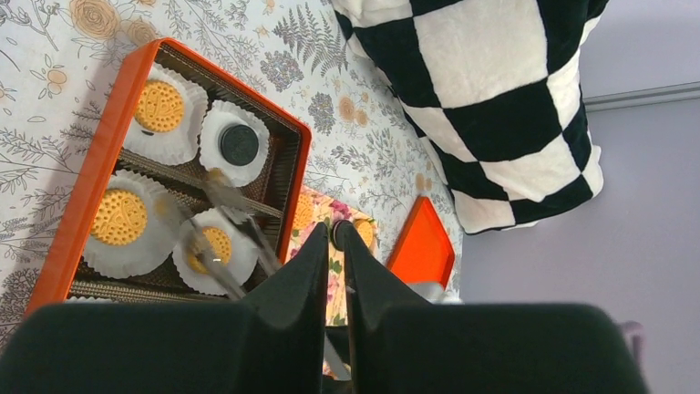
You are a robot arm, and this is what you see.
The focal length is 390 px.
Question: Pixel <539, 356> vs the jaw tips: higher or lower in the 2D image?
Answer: Lower

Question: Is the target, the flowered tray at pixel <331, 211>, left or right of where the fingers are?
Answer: Left

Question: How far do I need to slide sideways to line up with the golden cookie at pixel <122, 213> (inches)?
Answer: 7.4 in to the left

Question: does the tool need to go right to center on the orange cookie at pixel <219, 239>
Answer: No

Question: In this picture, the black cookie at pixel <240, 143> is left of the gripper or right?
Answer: Left

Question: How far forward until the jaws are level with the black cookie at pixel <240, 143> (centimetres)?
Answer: 23.2 cm

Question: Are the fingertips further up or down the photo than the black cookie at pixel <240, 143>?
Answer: Down

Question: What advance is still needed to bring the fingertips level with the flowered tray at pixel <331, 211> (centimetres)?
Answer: 25.0 cm

